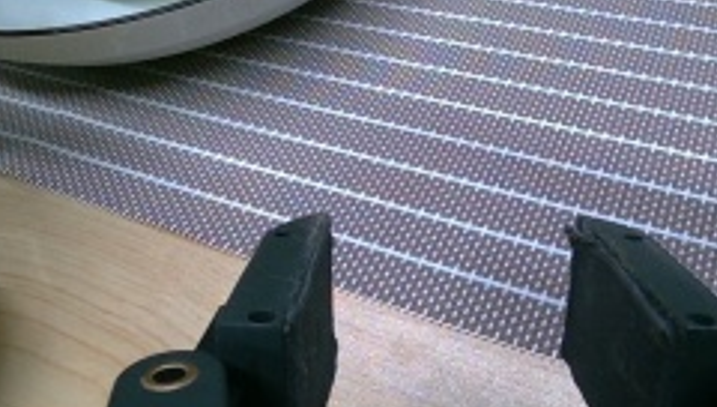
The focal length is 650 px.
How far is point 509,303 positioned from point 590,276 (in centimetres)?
4.5

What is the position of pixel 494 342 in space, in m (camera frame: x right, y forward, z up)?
(0.028, 0.128, -0.028)

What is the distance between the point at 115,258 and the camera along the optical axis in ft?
0.52

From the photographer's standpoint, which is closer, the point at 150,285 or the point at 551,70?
the point at 150,285

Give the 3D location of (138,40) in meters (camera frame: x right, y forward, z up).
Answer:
(-0.056, 0.175, 0.042)

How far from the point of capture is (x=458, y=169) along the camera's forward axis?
0.16 metres

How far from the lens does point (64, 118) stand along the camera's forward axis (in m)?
0.20

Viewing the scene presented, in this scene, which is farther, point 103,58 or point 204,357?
point 103,58

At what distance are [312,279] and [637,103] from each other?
0.12 meters

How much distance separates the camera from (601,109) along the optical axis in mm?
167

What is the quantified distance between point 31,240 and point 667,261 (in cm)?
15.0

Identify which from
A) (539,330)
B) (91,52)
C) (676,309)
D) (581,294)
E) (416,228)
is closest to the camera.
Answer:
(676,309)

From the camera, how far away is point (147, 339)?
0.467ft

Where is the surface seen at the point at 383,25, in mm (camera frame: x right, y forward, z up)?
(8, 206, 55)

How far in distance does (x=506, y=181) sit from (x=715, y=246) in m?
0.05

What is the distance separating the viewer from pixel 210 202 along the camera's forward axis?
0.548 feet

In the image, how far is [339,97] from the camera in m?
0.19

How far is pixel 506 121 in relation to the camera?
16.9cm

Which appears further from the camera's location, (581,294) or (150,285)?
(150,285)

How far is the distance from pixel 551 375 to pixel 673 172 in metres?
0.06

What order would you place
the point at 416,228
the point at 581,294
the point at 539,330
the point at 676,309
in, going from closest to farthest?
1. the point at 676,309
2. the point at 581,294
3. the point at 539,330
4. the point at 416,228

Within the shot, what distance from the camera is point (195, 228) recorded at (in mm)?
162

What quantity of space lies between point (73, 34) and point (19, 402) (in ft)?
0.29
